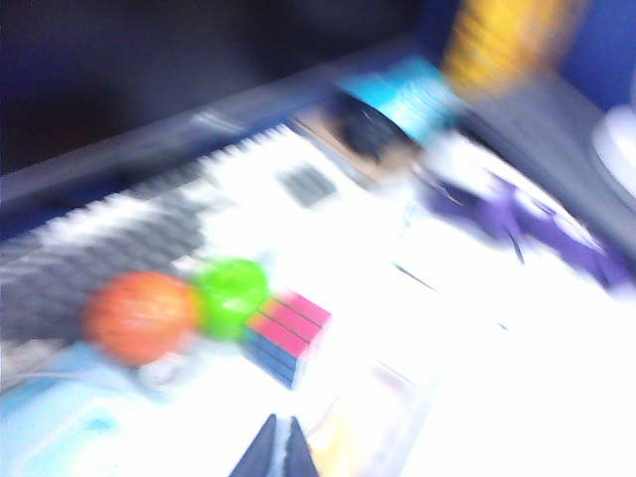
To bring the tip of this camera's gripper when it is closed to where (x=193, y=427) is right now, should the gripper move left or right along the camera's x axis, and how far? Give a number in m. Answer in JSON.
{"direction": "left", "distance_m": 0.091}

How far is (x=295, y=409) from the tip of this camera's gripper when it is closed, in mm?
322

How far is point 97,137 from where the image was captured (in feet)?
1.04

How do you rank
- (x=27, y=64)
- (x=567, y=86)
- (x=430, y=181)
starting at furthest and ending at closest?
(x=567, y=86)
(x=430, y=181)
(x=27, y=64)

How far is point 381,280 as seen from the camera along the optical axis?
501 millimetres

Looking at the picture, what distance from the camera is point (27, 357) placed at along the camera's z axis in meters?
0.36

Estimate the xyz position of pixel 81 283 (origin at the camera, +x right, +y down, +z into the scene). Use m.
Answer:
(-0.220, 0.040, 0.408)

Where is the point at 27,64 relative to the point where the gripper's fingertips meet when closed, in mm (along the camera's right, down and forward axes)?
(-160, -137, 161)

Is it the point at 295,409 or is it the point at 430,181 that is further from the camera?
the point at 430,181

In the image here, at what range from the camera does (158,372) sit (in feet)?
1.24

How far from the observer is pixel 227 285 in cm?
40.1

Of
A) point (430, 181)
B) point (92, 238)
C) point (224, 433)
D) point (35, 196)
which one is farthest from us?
point (430, 181)

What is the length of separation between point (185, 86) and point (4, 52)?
12.0cm

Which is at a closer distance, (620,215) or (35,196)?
(35,196)

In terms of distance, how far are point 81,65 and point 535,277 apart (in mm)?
493

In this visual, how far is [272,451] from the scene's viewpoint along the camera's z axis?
8.0 centimetres

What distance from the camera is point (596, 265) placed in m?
0.54

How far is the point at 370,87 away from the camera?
704 mm

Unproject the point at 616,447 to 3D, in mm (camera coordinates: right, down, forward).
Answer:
(259, 186, 402)

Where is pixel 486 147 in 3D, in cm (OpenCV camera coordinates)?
(21.9, -12.6, 62.1)

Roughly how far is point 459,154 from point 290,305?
342 millimetres

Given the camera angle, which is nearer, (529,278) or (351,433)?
(351,433)

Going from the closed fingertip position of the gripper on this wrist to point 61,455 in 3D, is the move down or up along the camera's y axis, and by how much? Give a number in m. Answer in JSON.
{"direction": "down", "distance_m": 0.111}

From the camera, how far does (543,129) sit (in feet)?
2.08

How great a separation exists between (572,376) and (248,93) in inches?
16.16

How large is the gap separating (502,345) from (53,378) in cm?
40.6

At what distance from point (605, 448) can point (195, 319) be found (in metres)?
0.38
